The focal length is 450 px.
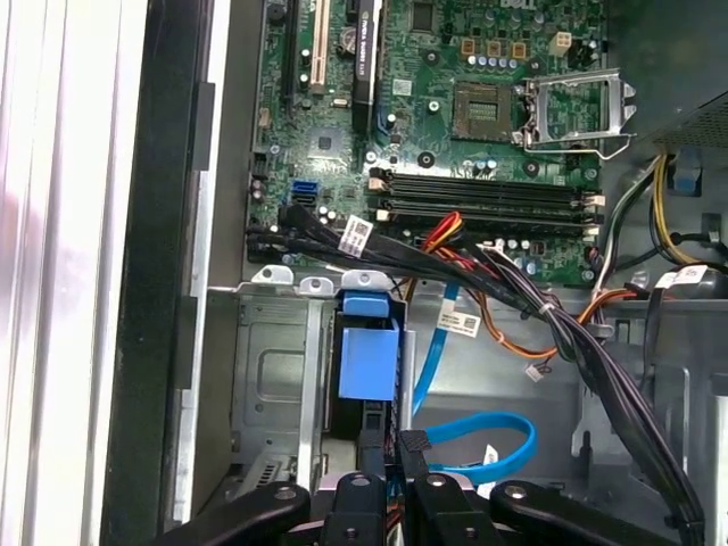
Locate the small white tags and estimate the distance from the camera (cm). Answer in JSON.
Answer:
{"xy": [356, 237], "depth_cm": 23.6}

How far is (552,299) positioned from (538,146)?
114mm

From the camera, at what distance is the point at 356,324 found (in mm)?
170

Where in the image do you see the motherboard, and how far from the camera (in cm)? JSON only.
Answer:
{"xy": [456, 114], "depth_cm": 31.5}

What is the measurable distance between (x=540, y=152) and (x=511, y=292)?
0.12 meters

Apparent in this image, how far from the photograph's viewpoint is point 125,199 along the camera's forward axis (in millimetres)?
323

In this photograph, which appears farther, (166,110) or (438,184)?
(438,184)

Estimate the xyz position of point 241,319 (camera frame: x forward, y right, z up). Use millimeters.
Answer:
(317, -84, -29)

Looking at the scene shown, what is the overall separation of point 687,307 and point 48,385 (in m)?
0.40

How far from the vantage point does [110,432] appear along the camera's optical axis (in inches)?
5.73

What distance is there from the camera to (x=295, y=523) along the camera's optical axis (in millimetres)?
102

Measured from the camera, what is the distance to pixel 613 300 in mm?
285

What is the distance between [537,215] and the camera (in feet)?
1.00

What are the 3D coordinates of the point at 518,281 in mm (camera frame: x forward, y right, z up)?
(254, 88, -2)

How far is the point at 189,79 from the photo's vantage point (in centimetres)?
15.3

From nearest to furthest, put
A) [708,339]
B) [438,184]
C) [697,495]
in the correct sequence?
[697,495], [708,339], [438,184]

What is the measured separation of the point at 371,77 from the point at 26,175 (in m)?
0.26

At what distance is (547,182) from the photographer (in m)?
0.32
